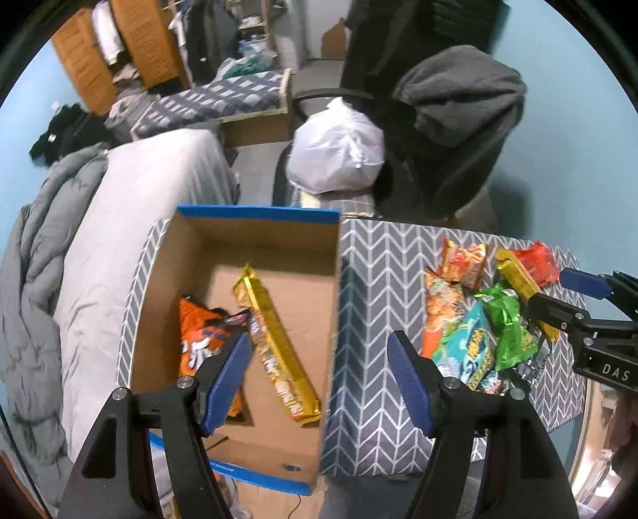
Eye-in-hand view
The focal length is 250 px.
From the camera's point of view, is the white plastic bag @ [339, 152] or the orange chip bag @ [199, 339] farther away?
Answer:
the white plastic bag
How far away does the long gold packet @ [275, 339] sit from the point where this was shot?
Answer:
290 mm
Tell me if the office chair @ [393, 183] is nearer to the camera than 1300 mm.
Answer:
yes
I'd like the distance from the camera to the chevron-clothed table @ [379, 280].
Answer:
354 mm
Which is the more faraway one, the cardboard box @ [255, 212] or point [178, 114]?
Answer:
point [178, 114]
